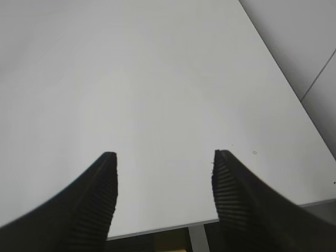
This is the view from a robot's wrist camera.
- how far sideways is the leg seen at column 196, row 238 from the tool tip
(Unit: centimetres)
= 4.7 right
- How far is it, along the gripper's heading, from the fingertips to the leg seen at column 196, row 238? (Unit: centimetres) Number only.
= 18.0
